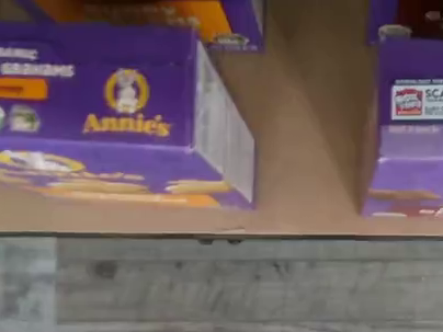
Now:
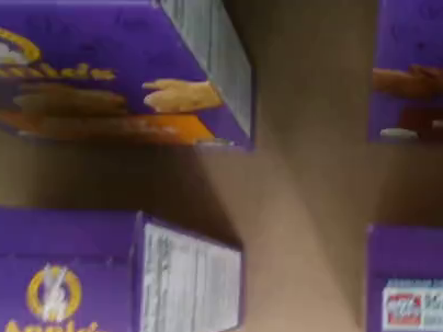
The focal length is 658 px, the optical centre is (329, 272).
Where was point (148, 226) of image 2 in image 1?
[199, 43]
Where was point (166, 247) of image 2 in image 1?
[209, 73]
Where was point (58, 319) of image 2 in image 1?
[130, 111]
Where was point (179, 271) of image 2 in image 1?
[216, 104]
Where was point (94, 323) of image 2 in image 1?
[159, 116]
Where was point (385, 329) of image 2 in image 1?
[393, 118]
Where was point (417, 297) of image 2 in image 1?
[419, 92]
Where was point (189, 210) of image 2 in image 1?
hidden
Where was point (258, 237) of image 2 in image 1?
[268, 129]
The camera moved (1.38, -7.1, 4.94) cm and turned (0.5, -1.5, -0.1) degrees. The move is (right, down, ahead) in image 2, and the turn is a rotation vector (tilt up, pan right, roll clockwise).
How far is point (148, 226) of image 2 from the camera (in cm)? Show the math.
Match in image 1: (199, 43)
Lens distortion: small
With the camera's turn undone = (199, 43) rotated by (-0.5, 1.5, 0.1) degrees = (218, 50)
Shift in y = 50 - 226 = -176 px
Pixels from centre = 50 - 272 = -222 px
Depth = (focal length * move down - pixels from centre * move ahead) / shift = (658 * (-7.1) - (-222) * 4.94) / (-176) = (-4671.8 - (-1096.68)) / (-176) = -3575.12 / (-176) = 20.3 cm
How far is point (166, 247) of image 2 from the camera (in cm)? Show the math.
Match in image 1: (209, 73)
Lens distortion: small
With the camera's turn undone = (209, 73) rotated by (-0.5, 1.5, 0.1) degrees = (227, 80)
Shift in y = 80 - 247 = -167 px
Pixels from centre = 80 - 272 = -192 px
Depth = (focal length * move down - pixels from centre * move ahead) / shift = (658 * (-7.1) - (-192) * 4.94) / (-167) = (-4671.8 - (-948.48)) / (-167) = -3723.32 / (-167) = 22.3 cm
